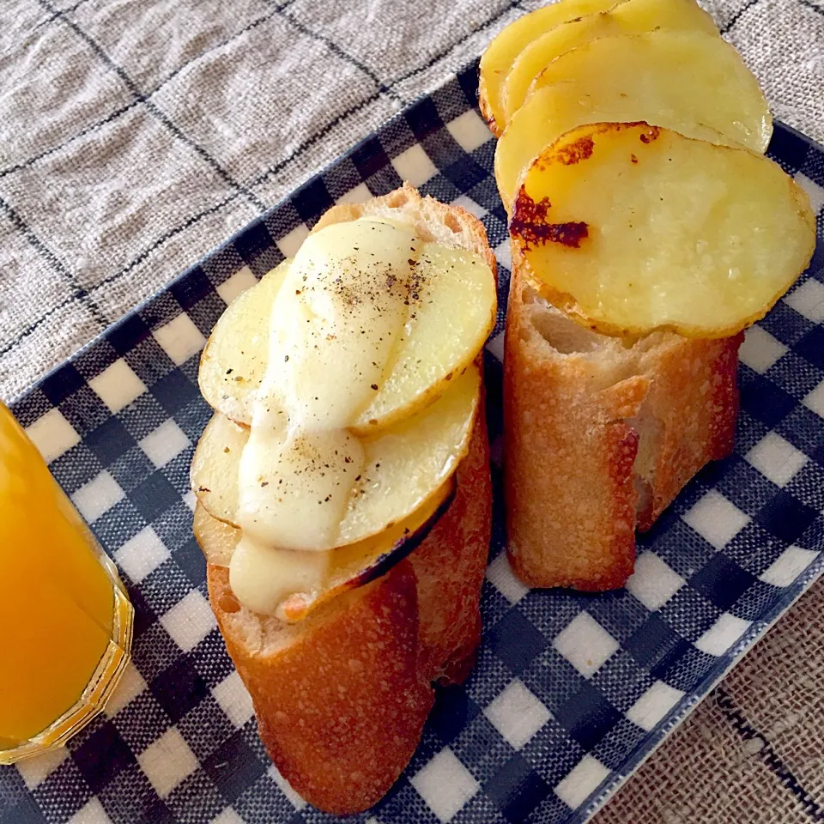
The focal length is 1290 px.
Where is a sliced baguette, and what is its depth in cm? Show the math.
Position in the image: (371, 627)
Edges: (324, 808), (469, 215)
Size in pixels = sqrt((469 - 324)^2 + (808 - 215)^2) = 610 px
Real size: about 11.8 cm
Depth = focal length * real size / size in pixels = 1290 * 11.8 / 610 = 25.0 cm
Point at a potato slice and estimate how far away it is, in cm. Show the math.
Position in the image: (659, 231)
Edges: (515, 213), (811, 249)
Size in pixels = sqrt((811 - 515)^2 + (249 - 213)^2) = 298 px
Real size: about 5.5 cm
Depth = focal length * real size / size in pixels = 1290 * 5.5 / 298 = 23.8 cm
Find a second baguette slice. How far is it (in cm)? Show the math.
Position in the image: (602, 438)
Edges: (555, 584), (633, 342)
Size in pixels = sqrt((633 - 555)^2 + (584 - 342)^2) = 254 px
Real size: about 5.2 cm
Depth = focal length * real size / size in pixels = 1290 * 5.2 / 254 = 26.4 cm
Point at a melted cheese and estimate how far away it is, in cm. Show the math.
Position in the image: (316, 404)
Edges: (257, 610), (367, 219)
Size in pixels = sqrt((367 - 257)^2 + (610 - 219)^2) = 406 px
Real size: about 7.5 cm
Depth = focal length * real size / size in pixels = 1290 * 7.5 / 406 = 23.8 cm
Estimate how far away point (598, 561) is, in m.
0.27
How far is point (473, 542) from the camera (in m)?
0.26
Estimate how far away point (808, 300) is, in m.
0.30
